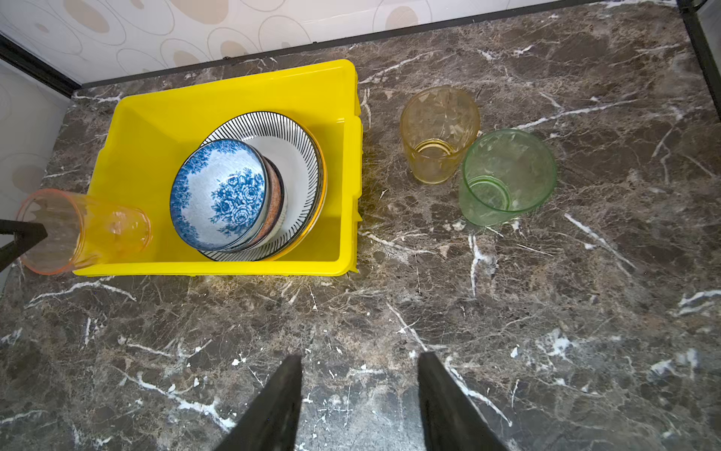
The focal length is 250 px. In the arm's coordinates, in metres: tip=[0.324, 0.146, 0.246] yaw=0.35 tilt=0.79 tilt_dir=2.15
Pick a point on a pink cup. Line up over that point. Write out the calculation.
Pink cup: at (85, 230)
Spot straight below the gripper: (399, 323)
Gap right in the picture ~ -0.311 m
Gap up in the picture ~ 0.092 m
Picture right, in the arm's axes = (cos(yaw), sin(yaw)) = (cos(0.35), sin(0.35)) = (0.939, 0.343)
Picture up, in the arm's axes = (-sin(yaw), cos(yaw)) = (-0.343, 0.939)
Move = gap right * picture right + gap up * picture up = -0.311 * (0.939, 0.343) + 0.092 * (-0.343, 0.939) = (-0.324, -0.020) m
Goal = tip + move = (0.324, 0.146) + (-0.324, -0.020) = (0.000, 0.126) m
Length of the move = sqrt((-0.324)**2 + (-0.020)**2) = 0.325 m
Lined up before moving (within 0.02 m)? 0.325 >= 0.02, so no
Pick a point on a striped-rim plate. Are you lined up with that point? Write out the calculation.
Striped-rim plate: at (300, 164)
Spot straight below the gripper: (399, 323)
Gap right in the picture ~ -0.122 m
Gap up in the picture ~ 0.196 m
Picture right, in the arm's axes = (cos(yaw), sin(yaw)) = (cos(0.35), sin(0.35)) = (0.939, 0.343)
Picture up, in the arm's axes = (-sin(yaw), cos(yaw)) = (-0.343, 0.939)
Move = gap right * picture right + gap up * picture up = -0.122 * (0.939, 0.343) + 0.196 * (-0.343, 0.939) = (-0.182, 0.142) m
Goal = tip + move = (0.324, 0.146) + (-0.182, 0.142) = (0.142, 0.288) m
Length of the move = sqrt((-0.182)**2 + 0.142**2) = 0.231 m
Lined up (within 0.02 m)? 0.231 >= 0.02, so no
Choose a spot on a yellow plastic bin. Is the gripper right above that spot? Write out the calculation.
Yellow plastic bin: at (218, 269)
Spot straight below the gripper: (399, 323)
Gap right in the picture ~ -0.184 m
Gap up in the picture ~ 0.056 m
Picture right, in the arm's axes = (cos(yaw), sin(yaw)) = (cos(0.35), sin(0.35)) = (0.939, 0.343)
Picture up, in the arm's axes = (-sin(yaw), cos(yaw)) = (-0.343, 0.939)
Move = gap right * picture right + gap up * picture up = -0.184 * (0.939, 0.343) + 0.056 * (-0.343, 0.939) = (-0.192, -0.011) m
Goal = tip + move = (0.324, 0.146) + (-0.192, -0.011) = (0.132, 0.135) m
Length of the move = sqrt((-0.192)**2 + (-0.011)**2) = 0.192 m
Lined up (within 0.02 m)? 0.192 >= 0.02, so no
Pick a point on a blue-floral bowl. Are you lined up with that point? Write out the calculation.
Blue-floral bowl: at (220, 195)
Spot straight below the gripper: (399, 323)
Gap right in the picture ~ -0.207 m
Gap up in the picture ~ 0.144 m
Picture right, in the arm's axes = (cos(yaw), sin(yaw)) = (cos(0.35), sin(0.35)) = (0.939, 0.343)
Picture up, in the arm's axes = (-sin(yaw), cos(yaw)) = (-0.343, 0.939)
Move = gap right * picture right + gap up * picture up = -0.207 * (0.939, 0.343) + 0.144 * (-0.343, 0.939) = (-0.244, 0.064) m
Goal = tip + move = (0.324, 0.146) + (-0.244, 0.064) = (0.080, 0.210) m
Length of the move = sqrt((-0.244)**2 + 0.064**2) = 0.252 m
Lined up (within 0.02 m)? 0.252 >= 0.02, so no
